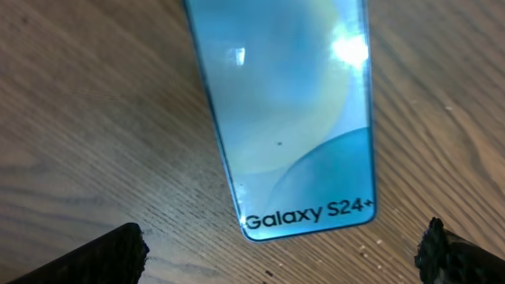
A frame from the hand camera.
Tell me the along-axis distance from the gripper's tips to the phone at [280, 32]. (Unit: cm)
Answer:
Counting only the direction the gripper points, the phone at [280, 32] is ahead of the jaw tips by 6.3 cm.
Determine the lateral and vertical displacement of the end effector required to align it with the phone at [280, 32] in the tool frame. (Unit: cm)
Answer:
Aligning the claw with the phone at [280, 32] in the tool frame takes 0.3 cm left and 5.7 cm up.
